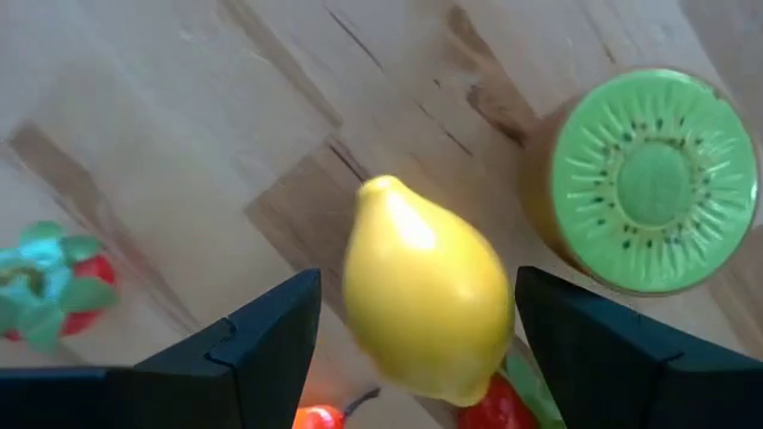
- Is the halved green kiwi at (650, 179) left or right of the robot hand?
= right
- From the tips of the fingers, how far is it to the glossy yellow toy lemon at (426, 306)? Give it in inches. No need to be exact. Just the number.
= 1
